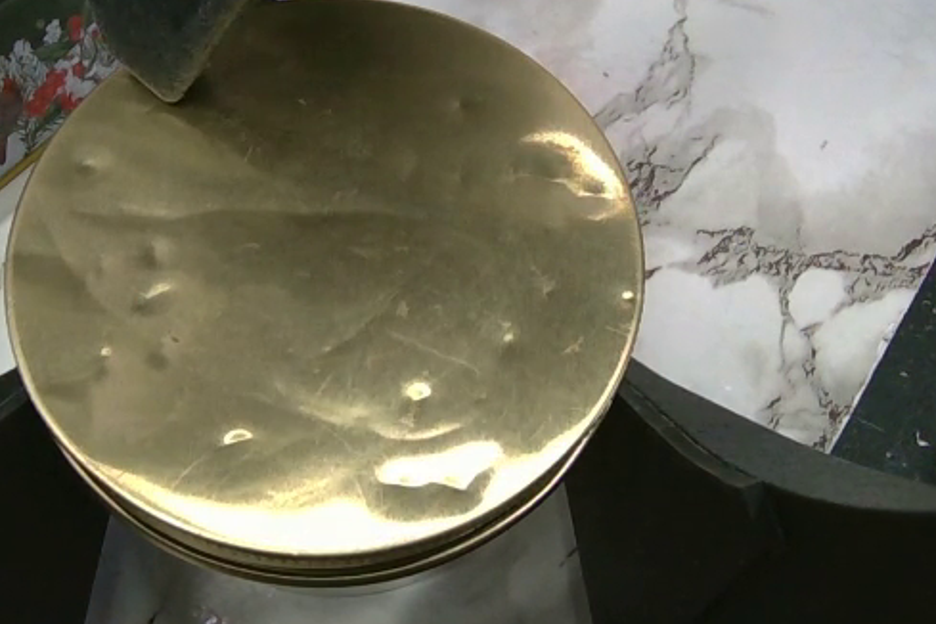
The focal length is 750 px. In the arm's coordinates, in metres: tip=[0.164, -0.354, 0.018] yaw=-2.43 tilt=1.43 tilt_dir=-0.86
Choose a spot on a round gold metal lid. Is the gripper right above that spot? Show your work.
Round gold metal lid: at (322, 297)
Going straight down, the gripper lands at: (339, 336)
Gap right in the picture ~ -0.001 m
Gap up in the picture ~ -0.021 m, ignoring height (the point only appears above the landing spot because of the viewpoint)
Picture right, in the arm's axes = (cos(yaw), sin(yaw)) = (cos(-2.43), sin(-2.43)) = (-0.757, -0.653)
Picture up, in the arm's axes = (-sin(yaw), cos(yaw)) = (0.653, -0.757)
Move = gap right * picture right + gap up * picture up = -0.001 * (-0.757, -0.653) + (-0.021) * (0.653, -0.757) = (-0.013, 0.017) m
New position = tip + move = (0.164, -0.354) + (-0.013, 0.017) = (0.151, -0.337) m
Distance to move = sqrt((-0.013)**2 + 0.017**2) = 0.021 m
Lined up (within 0.02 m)? 0.021 >= 0.02, so no
